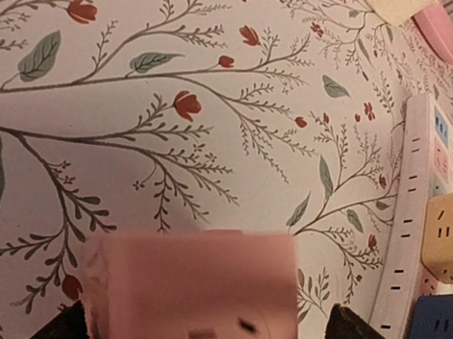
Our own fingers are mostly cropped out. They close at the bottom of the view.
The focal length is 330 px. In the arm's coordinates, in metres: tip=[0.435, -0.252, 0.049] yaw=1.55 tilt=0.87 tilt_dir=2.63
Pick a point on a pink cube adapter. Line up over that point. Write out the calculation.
Pink cube adapter: pixel (194, 322)
Spot straight below the gripper: (206, 327)
Gap right in the picture ≈ -0.013 m
Gap up in the picture ≈ 0.006 m
Picture right, in the arm's axes = (cos(yaw), sin(yaw)) = (cos(1.55), sin(1.55)) = (0.021, 1.000)
Picture up, in the arm's axes = (-sin(yaw), cos(yaw)) = (-1.000, 0.021)
Move = gap right × picture right + gap up × picture up = -0.013 × (0.021, 1.000) + 0.006 × (-1.000, 0.021) = (-0.006, -0.013) m
Goal = tip + move = (0.435, -0.252) + (-0.006, -0.013) = (0.429, -0.265) m
Length of the move = √((-0.006)² + (-0.013)²) = 0.014 m
Lined up already (within 0.02 m)? 0.014 < 0.02, so yes
